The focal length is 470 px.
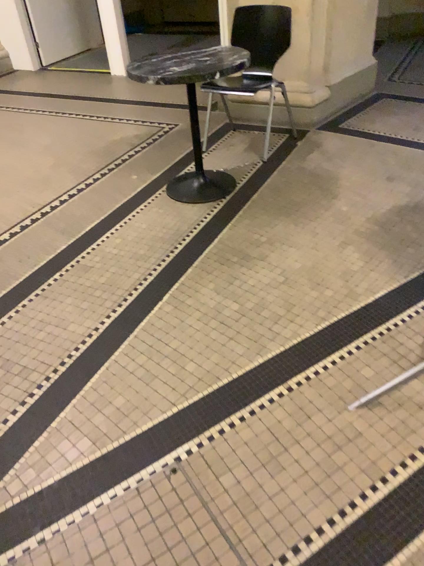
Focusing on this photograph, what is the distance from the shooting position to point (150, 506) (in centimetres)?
130

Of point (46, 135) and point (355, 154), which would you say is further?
point (46, 135)

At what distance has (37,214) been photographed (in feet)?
9.00

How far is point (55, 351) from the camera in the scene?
1812 millimetres

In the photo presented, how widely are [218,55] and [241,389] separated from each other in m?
1.77

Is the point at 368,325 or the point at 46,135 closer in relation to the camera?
the point at 368,325

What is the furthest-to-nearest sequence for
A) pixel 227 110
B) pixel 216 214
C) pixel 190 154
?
1. pixel 227 110
2. pixel 190 154
3. pixel 216 214

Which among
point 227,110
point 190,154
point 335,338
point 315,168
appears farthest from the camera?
point 227,110

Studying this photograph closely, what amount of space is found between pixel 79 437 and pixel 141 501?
31 centimetres

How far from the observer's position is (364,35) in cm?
372

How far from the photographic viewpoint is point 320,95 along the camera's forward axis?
11.6ft

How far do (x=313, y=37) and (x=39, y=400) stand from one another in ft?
9.85

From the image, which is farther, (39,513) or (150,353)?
(150,353)

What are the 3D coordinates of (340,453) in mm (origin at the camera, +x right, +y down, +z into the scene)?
(380, 519, 1377)

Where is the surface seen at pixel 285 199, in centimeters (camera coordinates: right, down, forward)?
(42, -44, 265)

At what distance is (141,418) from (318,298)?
2.85 feet

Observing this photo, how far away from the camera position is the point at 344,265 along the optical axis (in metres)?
2.10

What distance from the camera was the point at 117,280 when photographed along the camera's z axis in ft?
7.05

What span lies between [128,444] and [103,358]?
0.40 meters

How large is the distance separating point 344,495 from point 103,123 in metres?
3.54

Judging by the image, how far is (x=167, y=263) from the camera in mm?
2232

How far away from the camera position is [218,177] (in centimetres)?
292

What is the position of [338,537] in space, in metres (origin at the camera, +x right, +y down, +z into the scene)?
(0.32, 0.66, 1.19)
